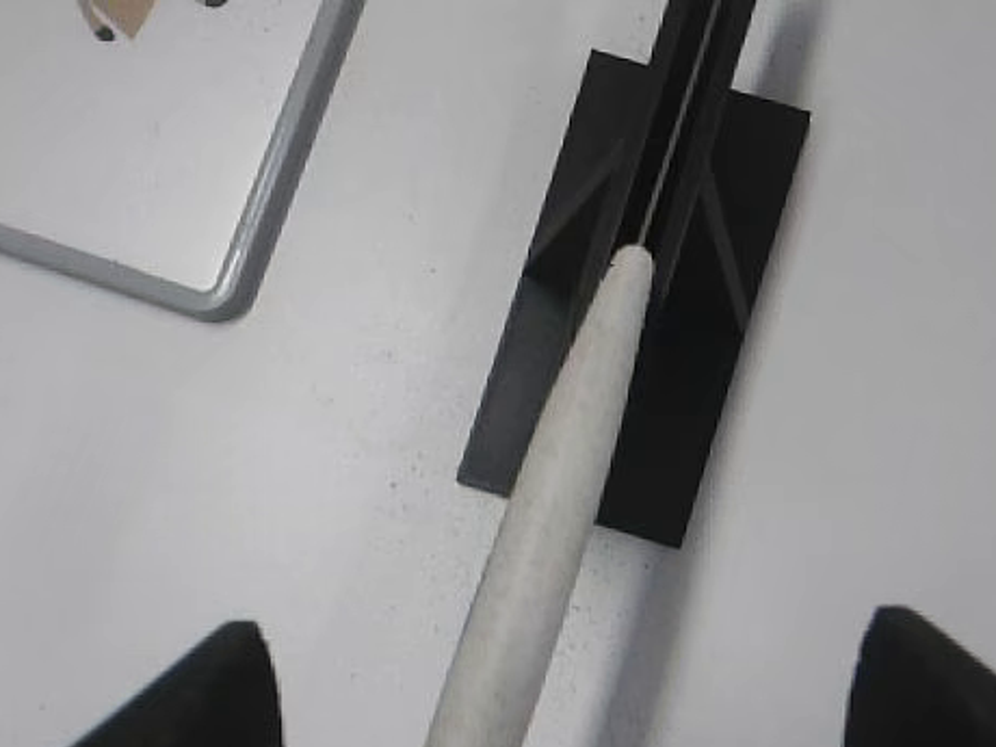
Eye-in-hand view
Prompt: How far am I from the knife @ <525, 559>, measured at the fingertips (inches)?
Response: 3.5 inches

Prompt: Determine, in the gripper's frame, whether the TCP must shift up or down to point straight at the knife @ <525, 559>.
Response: down

